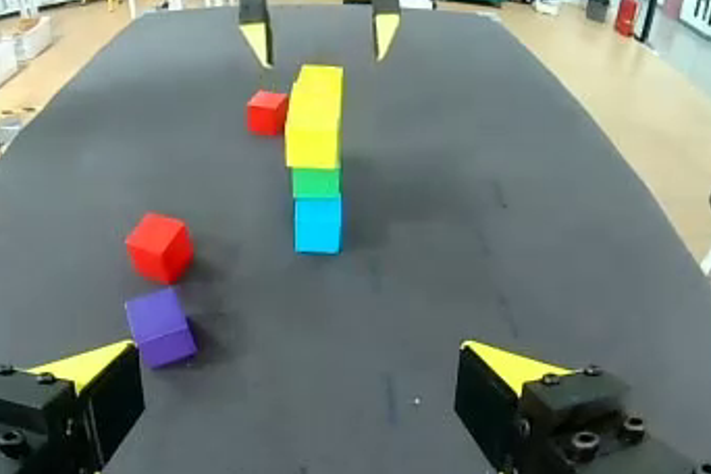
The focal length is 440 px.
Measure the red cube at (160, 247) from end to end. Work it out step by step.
Actual size ≈ 4.2 cm
Endpoints: (133, 229), (187, 265)
Size in the image = √((187 − 133)² + (265 − 229)²) = 65 px
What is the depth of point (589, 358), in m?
0.221
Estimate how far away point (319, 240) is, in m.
0.292
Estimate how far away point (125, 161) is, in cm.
37.8
